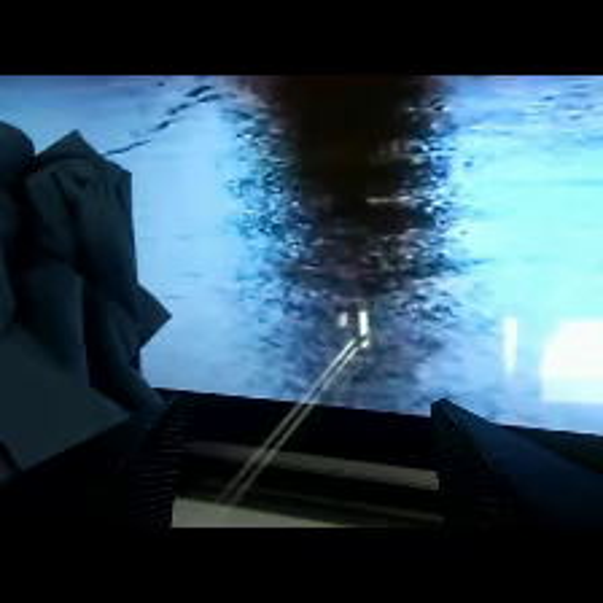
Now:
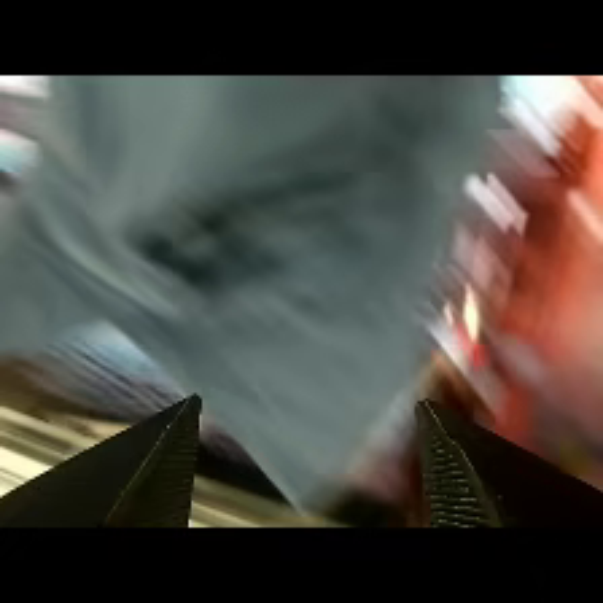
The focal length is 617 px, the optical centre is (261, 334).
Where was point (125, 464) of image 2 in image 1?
on the gripper
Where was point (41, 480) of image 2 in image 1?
on the gripper
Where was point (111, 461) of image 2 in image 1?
on the gripper
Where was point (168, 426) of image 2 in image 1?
on the gripper
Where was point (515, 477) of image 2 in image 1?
on the gripper
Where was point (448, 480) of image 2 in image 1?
on the gripper
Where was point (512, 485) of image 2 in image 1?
on the gripper
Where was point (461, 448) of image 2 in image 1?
on the gripper
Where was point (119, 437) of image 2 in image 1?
on the gripper
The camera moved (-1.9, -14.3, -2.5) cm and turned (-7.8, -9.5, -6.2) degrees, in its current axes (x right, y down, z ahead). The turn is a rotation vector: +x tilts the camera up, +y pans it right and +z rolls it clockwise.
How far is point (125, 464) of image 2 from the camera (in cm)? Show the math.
Same point in image 1: it moves with the camera, so can't triangulate
Estimated depth: about 12.0 cm
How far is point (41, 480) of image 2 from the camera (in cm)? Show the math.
Same point in image 1: it moves with the camera, so can't triangulate
Estimated depth: about 11.2 cm
